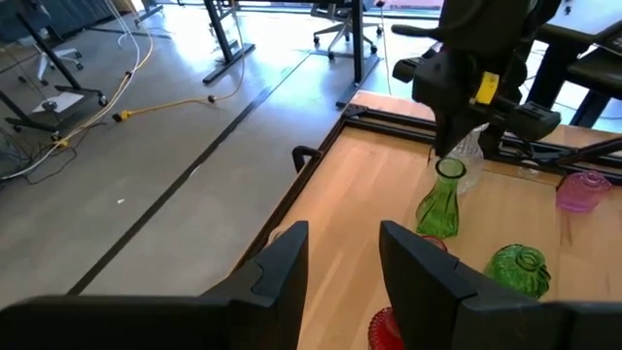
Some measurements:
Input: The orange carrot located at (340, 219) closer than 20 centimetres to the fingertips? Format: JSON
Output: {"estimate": null}
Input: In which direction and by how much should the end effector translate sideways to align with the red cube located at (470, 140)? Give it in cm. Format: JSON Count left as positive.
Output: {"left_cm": null}
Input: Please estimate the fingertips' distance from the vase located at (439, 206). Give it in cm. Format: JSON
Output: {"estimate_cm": 36.9}
